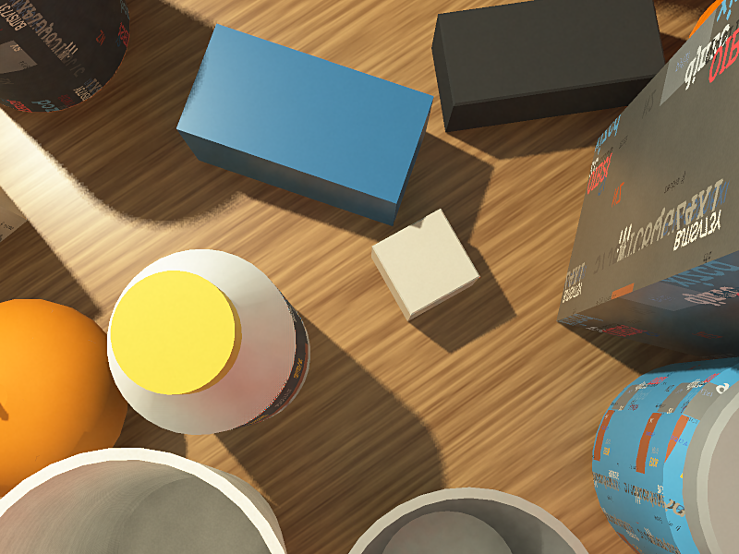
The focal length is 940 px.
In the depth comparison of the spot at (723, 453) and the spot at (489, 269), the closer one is the spot at (723, 453).
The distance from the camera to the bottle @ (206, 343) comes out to nine inches.
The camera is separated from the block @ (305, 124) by twelve inches.
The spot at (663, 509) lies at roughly ten inches from the camera.
